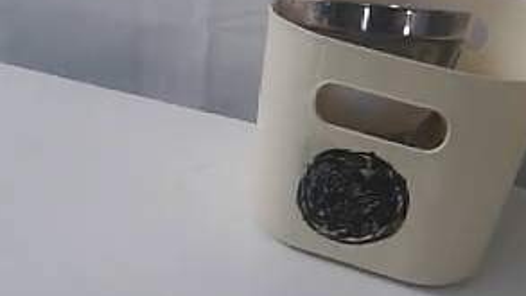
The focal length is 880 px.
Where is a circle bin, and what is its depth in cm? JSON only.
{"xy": [406, 124], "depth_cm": 49.9}
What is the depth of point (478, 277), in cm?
57.3
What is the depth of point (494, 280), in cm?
57.2
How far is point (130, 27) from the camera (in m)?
0.807
